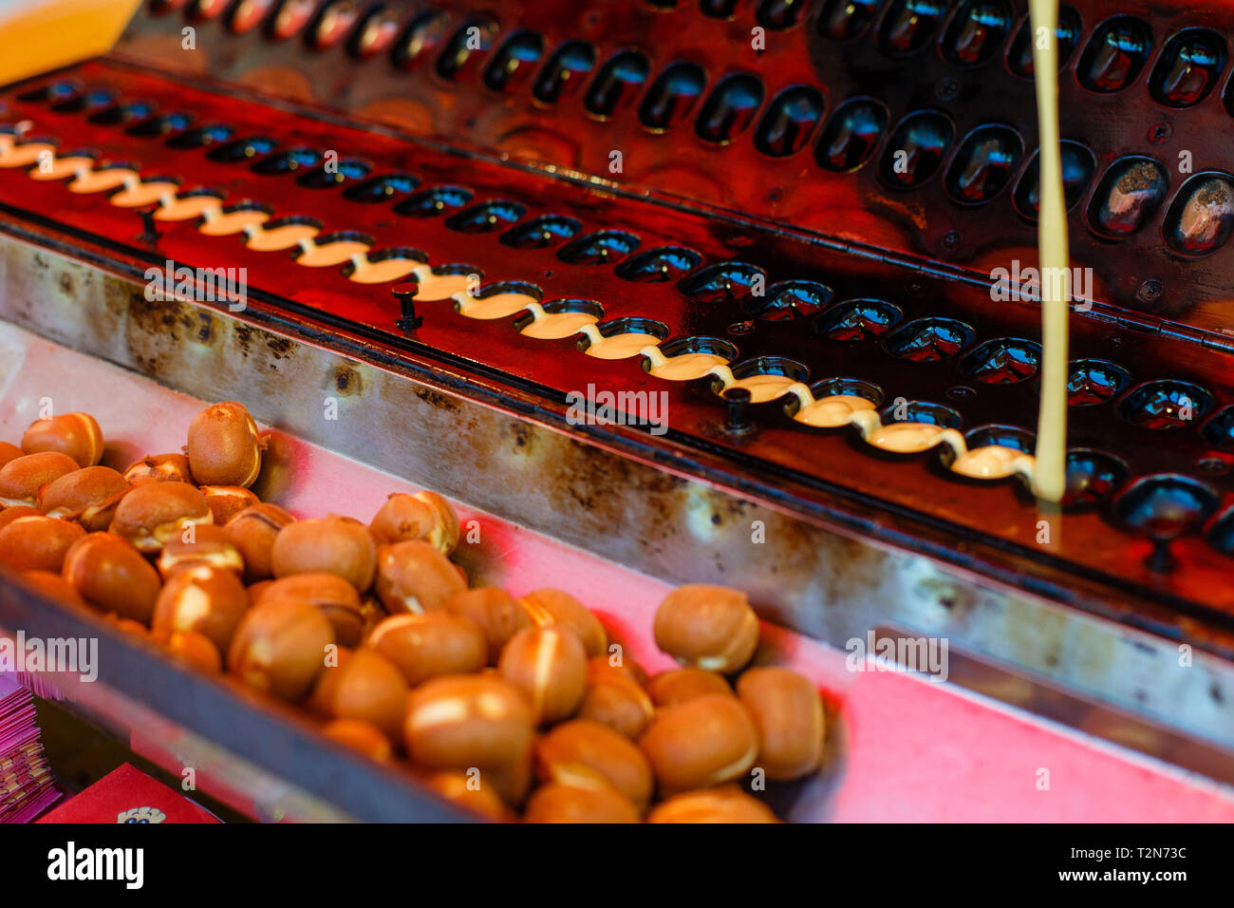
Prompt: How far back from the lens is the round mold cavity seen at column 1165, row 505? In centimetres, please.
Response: 59.8

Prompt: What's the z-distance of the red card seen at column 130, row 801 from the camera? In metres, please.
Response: 0.651

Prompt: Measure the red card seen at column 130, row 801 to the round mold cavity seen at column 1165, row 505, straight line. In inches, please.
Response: 15.5

